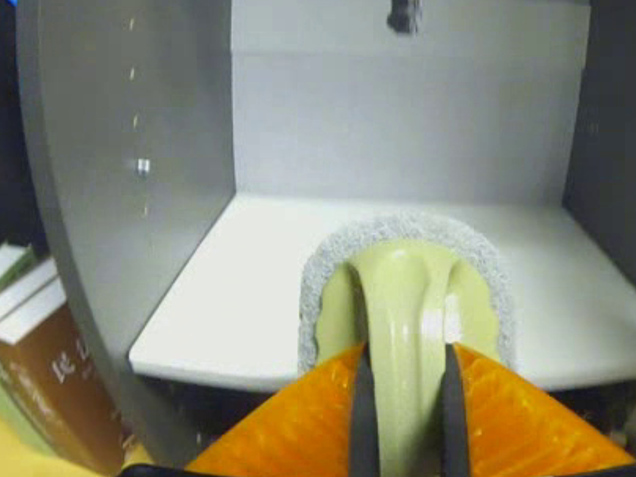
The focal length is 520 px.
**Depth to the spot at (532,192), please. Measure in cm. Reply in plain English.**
Its depth is about 50.8 centimetres.

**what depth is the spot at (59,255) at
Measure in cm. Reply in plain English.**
It's about 22.9 centimetres away.

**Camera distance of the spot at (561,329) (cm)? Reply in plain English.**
It's 33.3 centimetres away.

